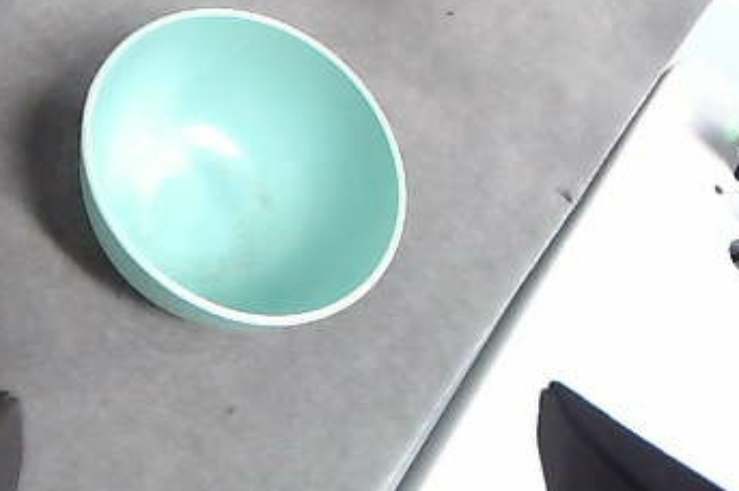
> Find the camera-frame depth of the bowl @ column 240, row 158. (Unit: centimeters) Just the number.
39.6
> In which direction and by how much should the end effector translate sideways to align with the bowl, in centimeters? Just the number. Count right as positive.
-1.8
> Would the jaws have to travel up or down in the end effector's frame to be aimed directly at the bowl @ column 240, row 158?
down
